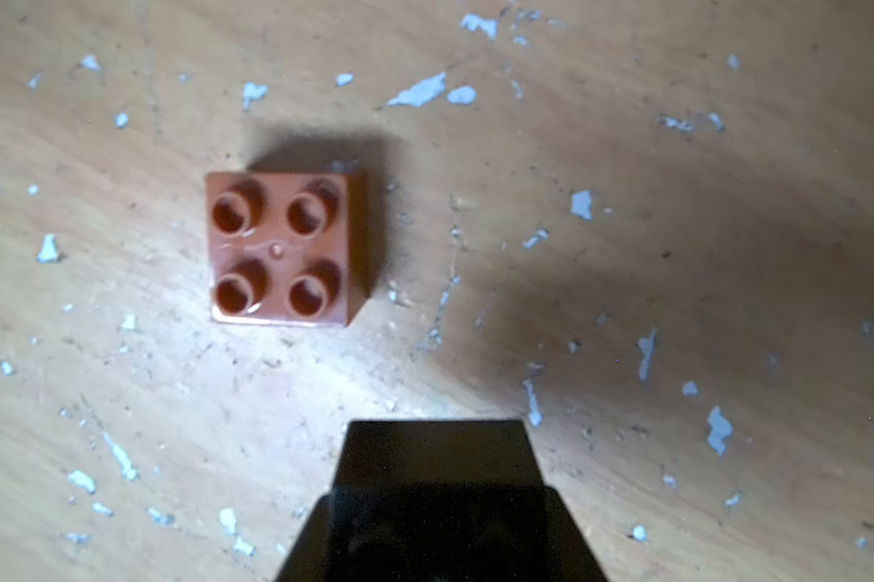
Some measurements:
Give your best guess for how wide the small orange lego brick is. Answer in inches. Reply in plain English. About 1.3 inches across.
